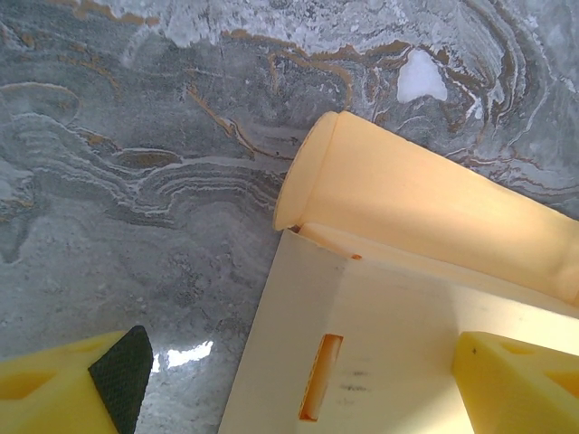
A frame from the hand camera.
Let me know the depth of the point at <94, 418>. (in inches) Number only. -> 2.8
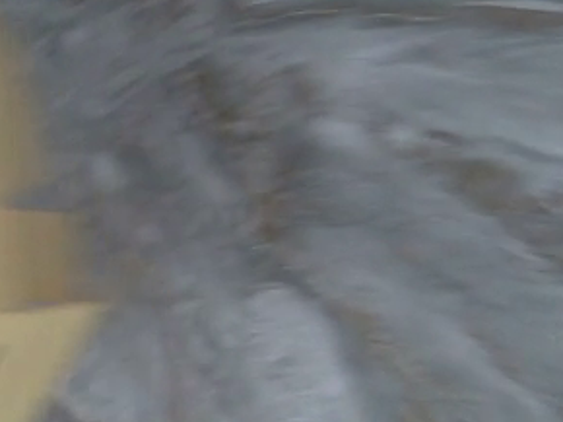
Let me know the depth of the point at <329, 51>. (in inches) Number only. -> 17.8
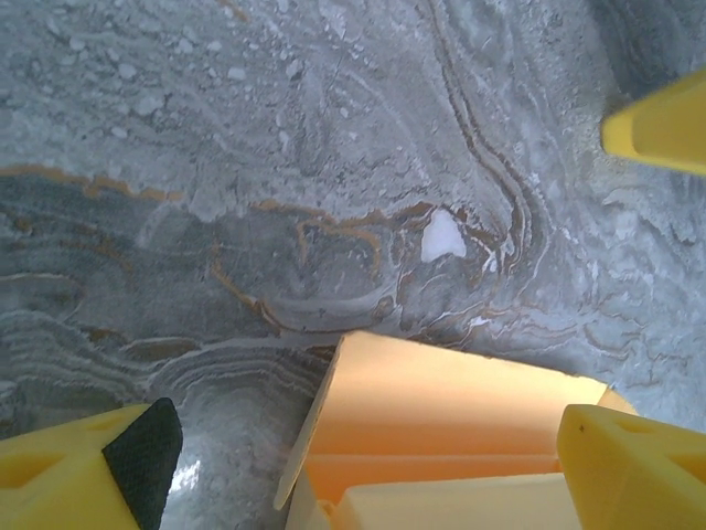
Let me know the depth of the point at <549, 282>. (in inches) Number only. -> 7.4
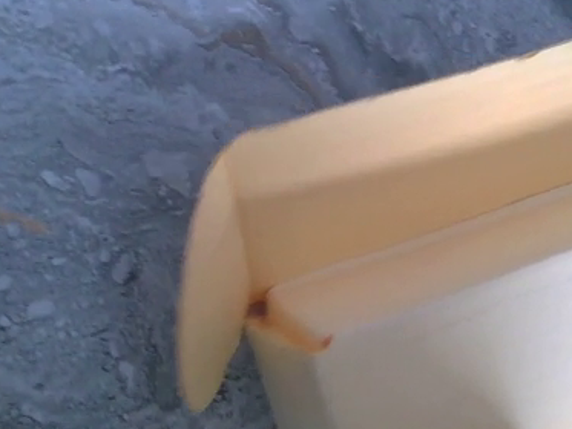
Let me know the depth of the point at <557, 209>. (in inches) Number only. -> 4.5
